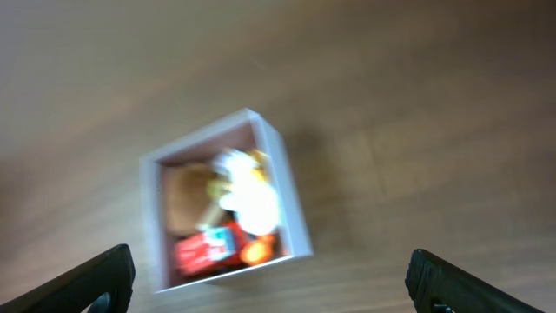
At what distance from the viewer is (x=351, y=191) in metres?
0.39

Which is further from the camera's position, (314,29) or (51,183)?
(51,183)

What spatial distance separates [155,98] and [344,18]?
15.47 inches

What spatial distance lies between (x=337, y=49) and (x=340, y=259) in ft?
1.04

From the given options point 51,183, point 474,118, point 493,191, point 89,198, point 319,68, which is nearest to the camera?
point 493,191

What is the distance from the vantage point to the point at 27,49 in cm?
58.6

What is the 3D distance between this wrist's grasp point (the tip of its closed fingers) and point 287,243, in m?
0.23

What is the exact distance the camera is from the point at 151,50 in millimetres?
583

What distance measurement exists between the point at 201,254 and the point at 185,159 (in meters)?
0.16

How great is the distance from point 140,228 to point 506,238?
0.54 m

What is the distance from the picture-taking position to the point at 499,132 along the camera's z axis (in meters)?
0.34

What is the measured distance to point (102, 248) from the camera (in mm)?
527

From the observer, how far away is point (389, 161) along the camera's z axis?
379mm

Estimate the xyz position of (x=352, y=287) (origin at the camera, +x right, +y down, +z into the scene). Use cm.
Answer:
(9.8, 16.8, 35.7)

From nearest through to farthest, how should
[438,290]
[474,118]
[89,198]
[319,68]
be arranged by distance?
1. [438,290]
2. [474,118]
3. [319,68]
4. [89,198]

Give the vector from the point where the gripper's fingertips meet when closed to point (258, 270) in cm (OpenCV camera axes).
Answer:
(-2.4, 13.2, 31.1)

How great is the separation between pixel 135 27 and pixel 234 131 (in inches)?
13.34

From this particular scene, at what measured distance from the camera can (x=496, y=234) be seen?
0.32 m

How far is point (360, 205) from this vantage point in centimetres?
37.9

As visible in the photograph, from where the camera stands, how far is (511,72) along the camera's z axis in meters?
0.35

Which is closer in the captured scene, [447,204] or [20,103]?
[447,204]

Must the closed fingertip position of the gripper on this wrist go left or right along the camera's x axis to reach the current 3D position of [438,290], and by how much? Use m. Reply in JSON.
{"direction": "right", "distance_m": 0.046}

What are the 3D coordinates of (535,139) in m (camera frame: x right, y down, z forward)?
(0.304, -0.018, 0.326)

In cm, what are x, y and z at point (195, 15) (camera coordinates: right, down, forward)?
(-15.7, -27.3, 54.7)

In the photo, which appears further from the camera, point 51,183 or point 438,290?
point 51,183

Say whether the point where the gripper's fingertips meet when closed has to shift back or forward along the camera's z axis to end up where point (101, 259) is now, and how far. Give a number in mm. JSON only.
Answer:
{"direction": "back", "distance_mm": 18}

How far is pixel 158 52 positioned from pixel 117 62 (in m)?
0.10
